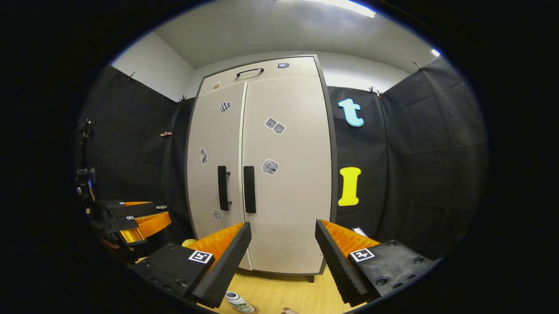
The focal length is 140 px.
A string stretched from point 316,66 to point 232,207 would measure 63.9cm.
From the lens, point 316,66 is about 40.1cm away.
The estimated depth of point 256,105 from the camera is 42.4cm.
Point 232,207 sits 40.4cm from the camera.
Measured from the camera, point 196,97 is 49.6cm away.
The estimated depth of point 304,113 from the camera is 38.6cm.
